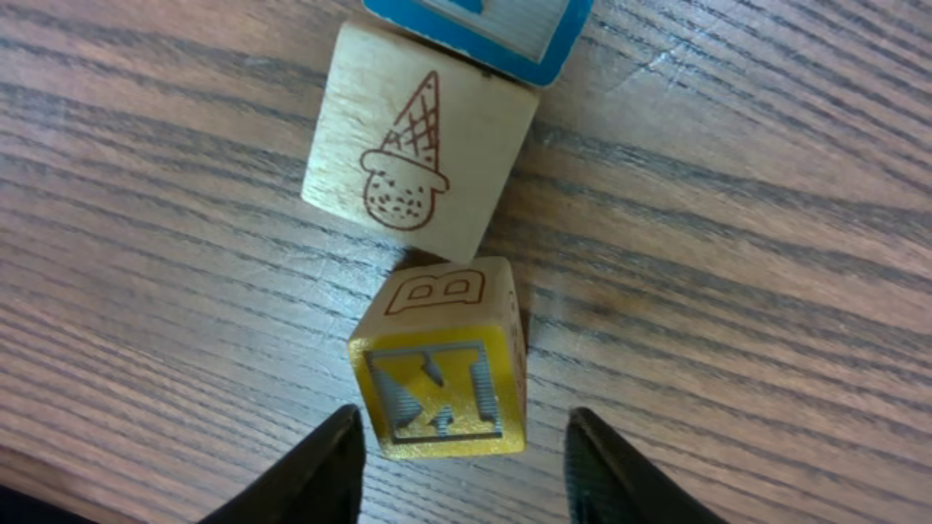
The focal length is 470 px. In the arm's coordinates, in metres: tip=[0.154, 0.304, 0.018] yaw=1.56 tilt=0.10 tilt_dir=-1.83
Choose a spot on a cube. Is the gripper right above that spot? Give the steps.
Cube: at (439, 354)
Going straight down, the gripper lands at: (460, 433)
Error right in the picture ≈ -0.004 m
Error up in the picture ≈ 0.020 m
Picture right, in the arm's axes = (cos(yaw), sin(yaw)) = (cos(1.56), sin(1.56)) = (0.011, 1.000)
Picture up, in the arm's axes = (-sin(yaw), cos(yaw)) = (-1.000, 0.011)
Move = error right × picture right + error up × picture up = -0.004 × (0.011, 1.000) + 0.020 × (-1.000, 0.011) = (-0.020, -0.004) m
New position = tip + move = (0.154, 0.304) + (-0.020, -0.004) = (0.134, 0.300) m
Distance to move = √((-0.020)² + (-0.004)²) = 0.02040 m
Lined up (within 0.02 m)? 0.02040 ≥ 0.02, so no
